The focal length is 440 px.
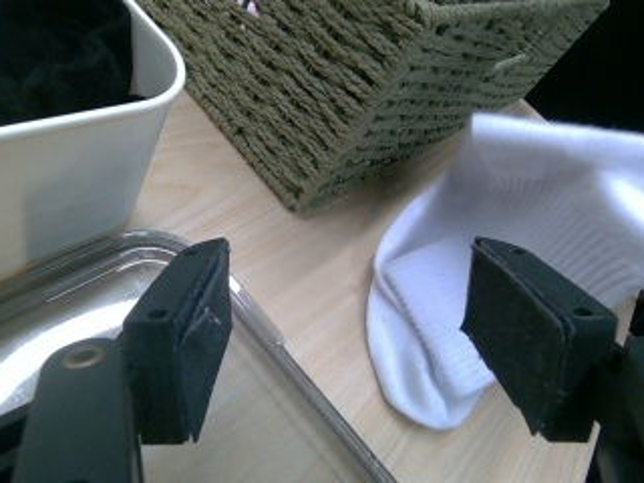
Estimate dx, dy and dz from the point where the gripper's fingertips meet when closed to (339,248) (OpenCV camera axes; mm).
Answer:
(3, -4, 125)

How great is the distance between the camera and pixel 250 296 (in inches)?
7.76

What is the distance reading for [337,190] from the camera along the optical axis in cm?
24.6

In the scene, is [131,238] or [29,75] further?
[131,238]

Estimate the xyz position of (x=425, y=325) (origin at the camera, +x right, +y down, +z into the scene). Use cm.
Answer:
(5.0, 4.0, 21.1)

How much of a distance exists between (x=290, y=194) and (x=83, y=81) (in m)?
0.118

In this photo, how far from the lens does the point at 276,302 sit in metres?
0.202

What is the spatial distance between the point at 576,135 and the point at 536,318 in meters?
0.112

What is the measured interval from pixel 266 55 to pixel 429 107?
10.2 centimetres

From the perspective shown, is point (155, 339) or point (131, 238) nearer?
point (155, 339)

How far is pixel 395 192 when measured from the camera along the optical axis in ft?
0.951

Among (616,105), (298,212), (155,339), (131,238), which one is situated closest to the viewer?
(155,339)

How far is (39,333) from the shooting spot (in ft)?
0.486

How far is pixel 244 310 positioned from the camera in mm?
190

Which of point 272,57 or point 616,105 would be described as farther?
point 616,105

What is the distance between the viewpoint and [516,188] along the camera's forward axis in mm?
182

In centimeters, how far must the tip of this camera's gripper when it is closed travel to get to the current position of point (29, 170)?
9.0

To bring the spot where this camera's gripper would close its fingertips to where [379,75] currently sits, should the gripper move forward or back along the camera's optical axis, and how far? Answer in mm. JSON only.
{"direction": "forward", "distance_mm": 57}

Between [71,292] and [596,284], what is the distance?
200mm

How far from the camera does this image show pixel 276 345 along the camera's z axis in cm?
18.8

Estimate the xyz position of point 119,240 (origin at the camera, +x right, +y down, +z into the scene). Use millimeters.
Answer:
(-84, 0, 179)

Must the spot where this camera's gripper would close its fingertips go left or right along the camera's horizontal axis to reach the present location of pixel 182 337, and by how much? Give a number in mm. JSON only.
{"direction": "left", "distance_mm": 29}

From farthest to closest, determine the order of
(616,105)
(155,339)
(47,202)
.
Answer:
1. (616,105)
2. (47,202)
3. (155,339)

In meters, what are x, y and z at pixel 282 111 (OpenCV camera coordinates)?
(-0.019, -0.063, 0.211)

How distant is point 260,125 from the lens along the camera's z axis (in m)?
0.225

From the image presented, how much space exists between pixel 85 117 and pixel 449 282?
17.2 centimetres
